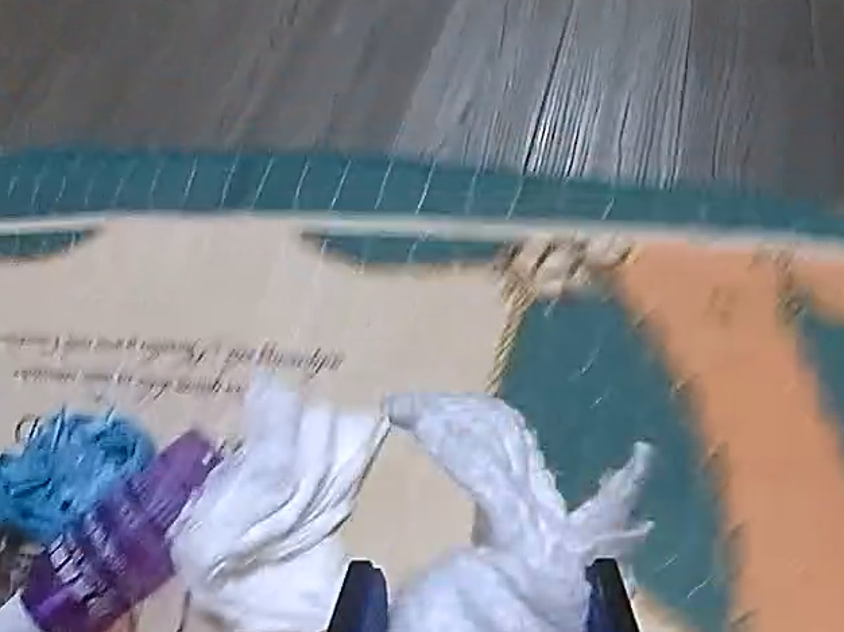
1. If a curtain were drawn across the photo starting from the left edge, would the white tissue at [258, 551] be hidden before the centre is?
yes
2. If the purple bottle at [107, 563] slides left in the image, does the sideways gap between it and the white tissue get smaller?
no
